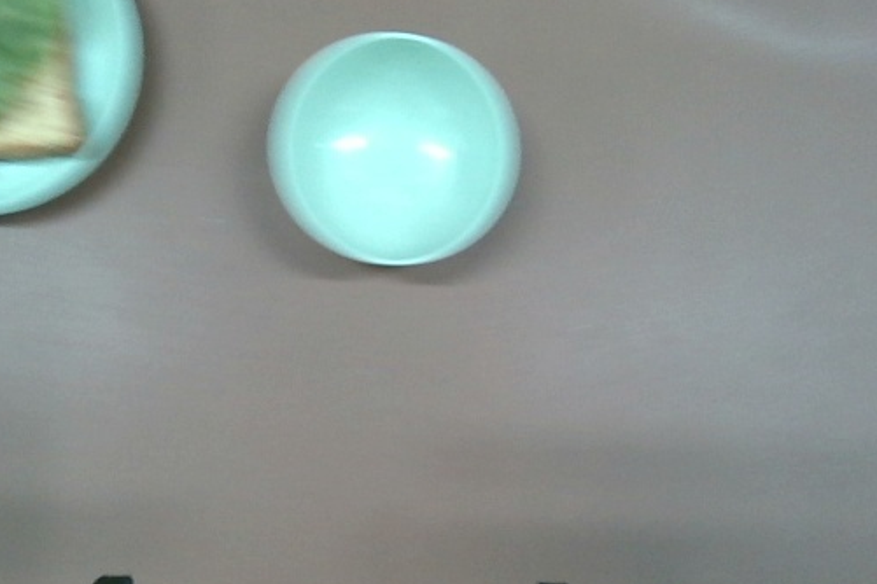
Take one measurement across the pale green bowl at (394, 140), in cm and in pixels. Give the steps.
Physical size ≈ 13.3 cm
Edge pixels: (393, 34), (393, 264)
Size in pixels = 264 - 34 = 230 px
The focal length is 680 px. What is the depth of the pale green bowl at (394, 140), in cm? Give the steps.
Depth = focal length * physical size / size in pixels = 680 * 13.3 / 230 = 39.3 cm
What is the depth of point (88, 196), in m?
0.431
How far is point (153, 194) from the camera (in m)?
0.434
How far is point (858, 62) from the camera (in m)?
0.461
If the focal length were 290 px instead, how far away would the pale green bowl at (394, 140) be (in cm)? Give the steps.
Depth = focal length * physical size / size in pixels = 290 * 13.3 / 230 = 16.8 cm
